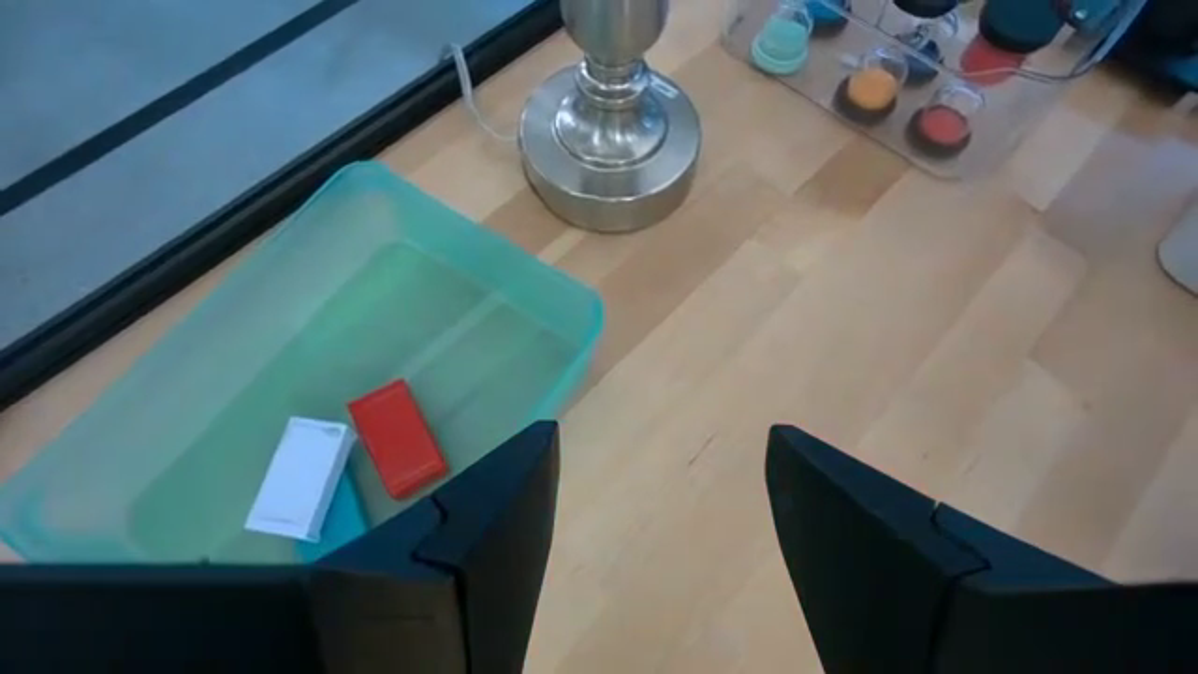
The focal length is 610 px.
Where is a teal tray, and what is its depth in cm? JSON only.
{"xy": [560, 328], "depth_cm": 38.9}
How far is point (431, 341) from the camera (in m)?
0.386
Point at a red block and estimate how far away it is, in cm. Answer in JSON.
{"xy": [399, 437], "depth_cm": 34.2}
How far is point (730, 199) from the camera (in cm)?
44.0
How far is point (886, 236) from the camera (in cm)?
43.1
